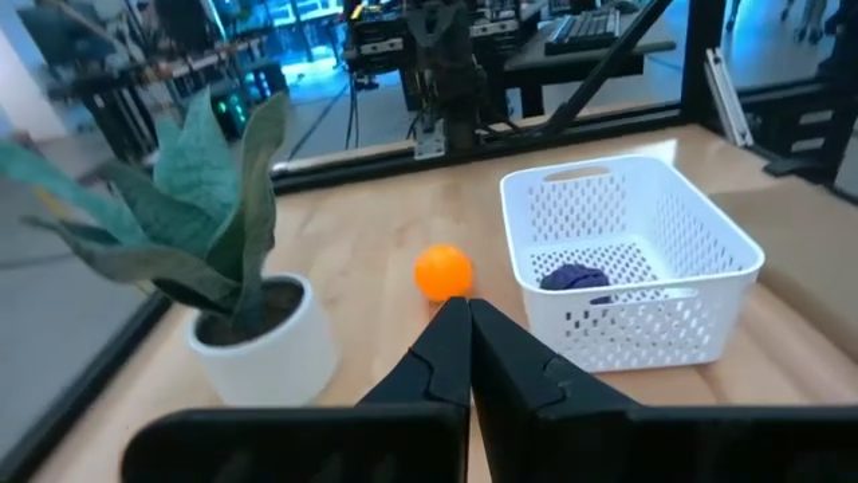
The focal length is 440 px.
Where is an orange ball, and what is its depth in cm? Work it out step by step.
Location: (443, 267)
Endpoints: (414, 273), (472, 273)
Size in pixels = 472 − 414 = 58 px
Actual size ≈ 5.3 cm
Depth = focal length × actual size / size in pixels = 440 × 5.3 / 58 = 40.2 cm
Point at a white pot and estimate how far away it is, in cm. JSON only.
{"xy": [270, 370], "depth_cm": 31.0}
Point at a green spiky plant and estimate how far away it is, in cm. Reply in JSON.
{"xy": [185, 236], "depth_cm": 28.5}
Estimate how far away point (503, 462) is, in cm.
7.6
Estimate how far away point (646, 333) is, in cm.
28.4
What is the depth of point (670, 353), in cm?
29.2
